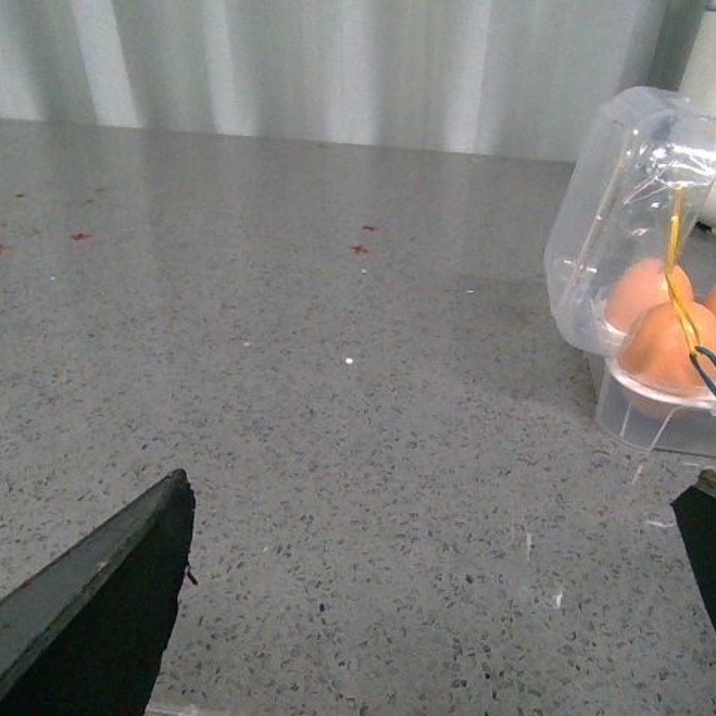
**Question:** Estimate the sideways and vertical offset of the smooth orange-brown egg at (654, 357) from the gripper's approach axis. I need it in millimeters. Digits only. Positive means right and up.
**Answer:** (108, -54)

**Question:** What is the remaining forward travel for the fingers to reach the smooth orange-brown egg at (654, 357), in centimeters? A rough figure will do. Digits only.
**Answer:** 14

